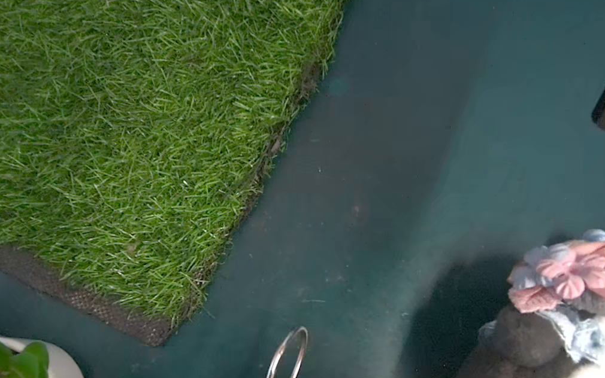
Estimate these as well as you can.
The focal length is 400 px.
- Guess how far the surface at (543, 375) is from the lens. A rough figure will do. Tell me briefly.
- 16 cm, roughly.
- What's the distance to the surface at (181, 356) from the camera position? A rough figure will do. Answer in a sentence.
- The surface at (181, 356) sits about 22 cm away.
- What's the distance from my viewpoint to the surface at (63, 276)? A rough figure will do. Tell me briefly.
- Around 23 cm.
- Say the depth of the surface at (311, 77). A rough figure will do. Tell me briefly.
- Approximately 27 cm.
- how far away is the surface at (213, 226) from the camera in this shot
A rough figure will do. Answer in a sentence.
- Its depth is about 24 cm.
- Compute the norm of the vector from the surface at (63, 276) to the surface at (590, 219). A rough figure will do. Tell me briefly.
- Somewhere around 31 cm.
